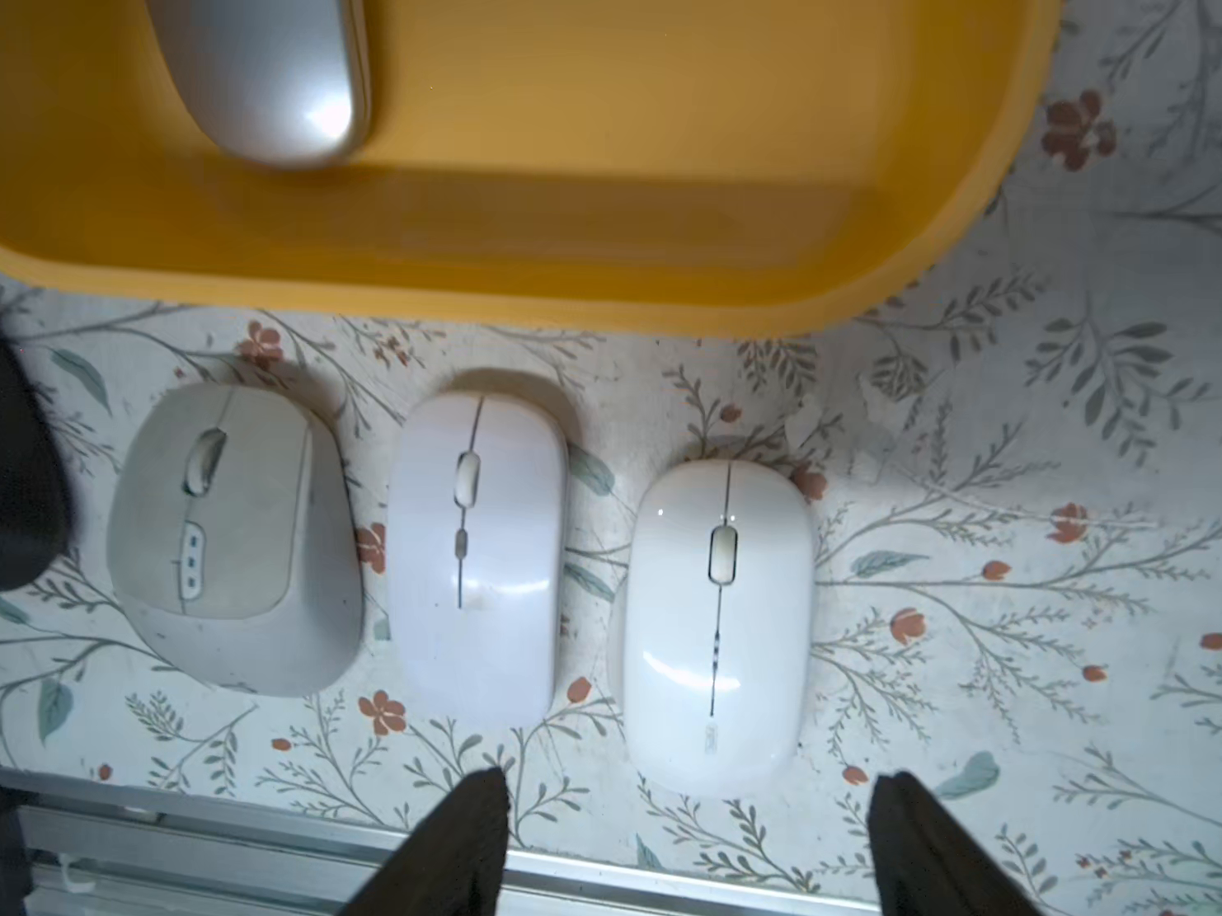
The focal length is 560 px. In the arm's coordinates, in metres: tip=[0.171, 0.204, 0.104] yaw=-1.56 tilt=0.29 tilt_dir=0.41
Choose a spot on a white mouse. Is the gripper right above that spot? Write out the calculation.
White mouse: at (721, 544)
Spot straight below the gripper: (725, 616)
Offset right in the image ~ -0.002 m
Offset up in the image ~ 0.019 m
Image right, in the arm's axes = (cos(yaw), sin(yaw)) = (cos(-1.56), sin(-1.56)) = (0.011, -1.000)
Image up, in the arm's axes = (-sin(yaw), cos(yaw)) = (1.000, 0.011)
Move = offset right * image right + offset up * image up = -0.002 * (0.011, -1.000) + 0.019 * (1.000, 0.011) = (0.019, 0.002) m
New position = tip + move = (0.171, 0.204) + (0.019, 0.002) = (0.190, 0.206) m
Distance to move = sqrt(0.019**2 + 0.002**2) = 0.019 m
Lined up (within 0.02 m)? 0.019 < 0.02, so yes
